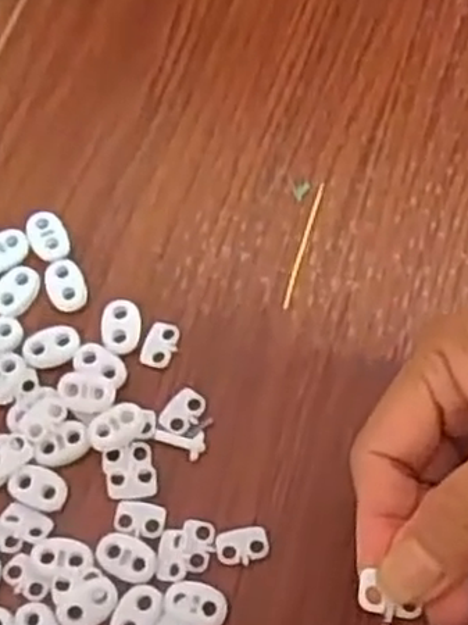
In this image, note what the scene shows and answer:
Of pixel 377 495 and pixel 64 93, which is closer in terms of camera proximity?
pixel 377 495

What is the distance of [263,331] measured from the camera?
0.369 meters

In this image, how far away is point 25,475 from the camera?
34.2 centimetres

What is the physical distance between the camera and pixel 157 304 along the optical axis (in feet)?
1.226

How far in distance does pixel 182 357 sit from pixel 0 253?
88mm

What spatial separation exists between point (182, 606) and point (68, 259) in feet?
0.482

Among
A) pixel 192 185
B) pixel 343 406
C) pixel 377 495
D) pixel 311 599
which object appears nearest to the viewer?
pixel 377 495

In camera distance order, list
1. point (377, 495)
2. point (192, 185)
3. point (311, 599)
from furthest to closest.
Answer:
1. point (192, 185)
2. point (311, 599)
3. point (377, 495)

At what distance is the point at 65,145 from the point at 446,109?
166mm

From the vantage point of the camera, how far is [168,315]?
1.219ft

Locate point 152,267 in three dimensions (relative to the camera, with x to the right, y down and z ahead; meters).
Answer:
(-0.034, -0.018, 0.382)

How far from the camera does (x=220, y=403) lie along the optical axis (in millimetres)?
357

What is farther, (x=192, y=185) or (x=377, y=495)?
(x=192, y=185)

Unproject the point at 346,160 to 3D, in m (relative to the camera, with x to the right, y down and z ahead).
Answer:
(0.048, -0.064, 0.403)

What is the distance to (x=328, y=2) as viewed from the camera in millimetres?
432

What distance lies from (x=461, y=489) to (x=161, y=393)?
143 mm

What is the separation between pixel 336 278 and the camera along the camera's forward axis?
379 millimetres

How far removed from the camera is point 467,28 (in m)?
0.429

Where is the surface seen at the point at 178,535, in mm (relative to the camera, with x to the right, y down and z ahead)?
(-20, 82, 333)

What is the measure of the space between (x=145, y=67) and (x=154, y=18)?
0.028m

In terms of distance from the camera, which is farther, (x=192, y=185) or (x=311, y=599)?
(x=192, y=185)

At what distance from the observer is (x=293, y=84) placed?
0.416 metres

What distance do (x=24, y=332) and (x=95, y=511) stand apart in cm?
7.8
